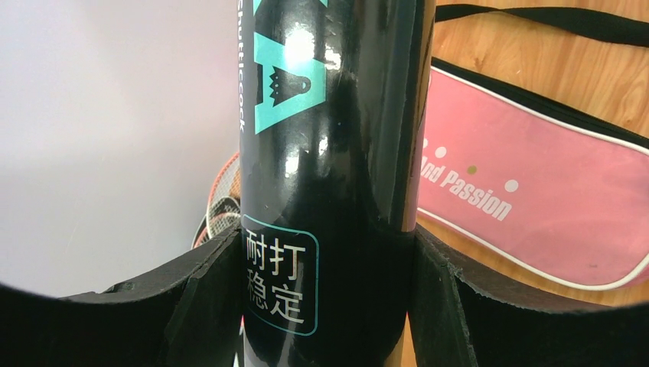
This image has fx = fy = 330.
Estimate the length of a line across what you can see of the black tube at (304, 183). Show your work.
Real size ≈ 5.3 cm
Edge pixels: (242, 183), (416, 183)
Size in pixels = 416 - 242 = 174 px
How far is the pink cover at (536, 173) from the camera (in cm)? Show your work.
Real size ≈ 11.0 cm
Edge pixels: (505, 256), (557, 120)
Size in pixels = √((557 - 505)² + (256 - 120)²) = 146 px
Depth = focal length × real size / size in pixels = 330 × 11.0 / 146 = 24.9 cm
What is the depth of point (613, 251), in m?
0.198
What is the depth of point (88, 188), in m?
0.590
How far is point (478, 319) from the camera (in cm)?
6.9
